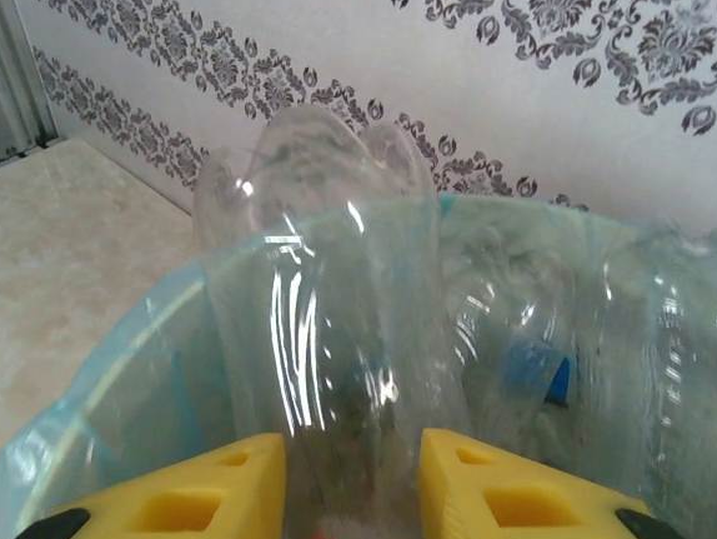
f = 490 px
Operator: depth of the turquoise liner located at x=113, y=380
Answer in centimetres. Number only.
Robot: 12
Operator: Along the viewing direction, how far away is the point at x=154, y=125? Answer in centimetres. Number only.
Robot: 52
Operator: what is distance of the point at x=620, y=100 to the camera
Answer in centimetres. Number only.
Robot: 26
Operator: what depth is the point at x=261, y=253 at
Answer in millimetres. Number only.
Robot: 151
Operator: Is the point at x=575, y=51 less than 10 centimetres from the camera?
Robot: no
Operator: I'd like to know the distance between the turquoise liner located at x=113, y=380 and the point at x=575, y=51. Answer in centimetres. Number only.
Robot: 27
